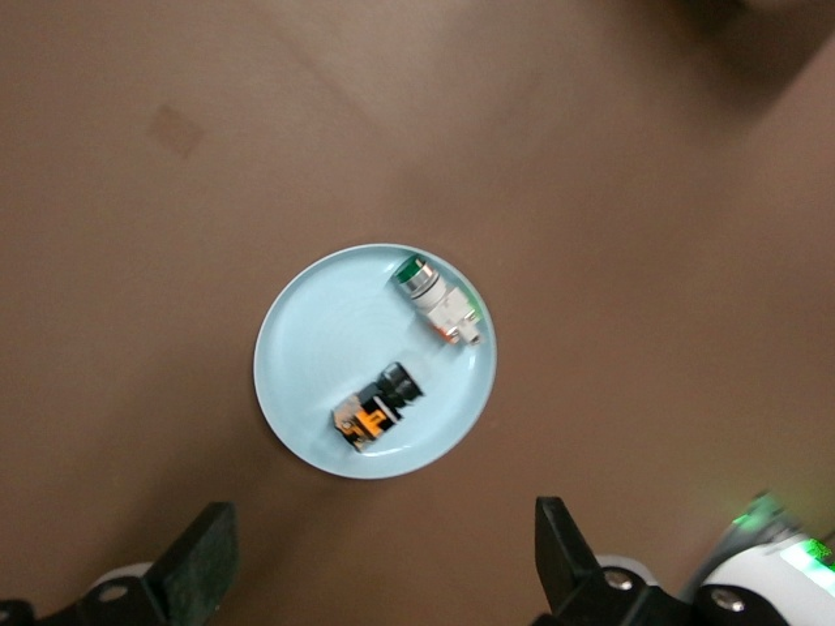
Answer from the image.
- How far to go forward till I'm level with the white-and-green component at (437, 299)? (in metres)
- ~0.214 metres
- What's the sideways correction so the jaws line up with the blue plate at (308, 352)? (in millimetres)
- left: 76 millimetres
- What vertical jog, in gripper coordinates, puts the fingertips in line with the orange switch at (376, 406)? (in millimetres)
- down: 21 millimetres
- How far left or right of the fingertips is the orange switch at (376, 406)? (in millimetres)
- left: 23 millimetres
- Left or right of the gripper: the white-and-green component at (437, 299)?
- right
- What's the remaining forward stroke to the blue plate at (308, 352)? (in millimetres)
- ~220 millimetres
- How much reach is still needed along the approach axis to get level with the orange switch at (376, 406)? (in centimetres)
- ~20.8 centimetres
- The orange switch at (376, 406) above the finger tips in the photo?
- yes
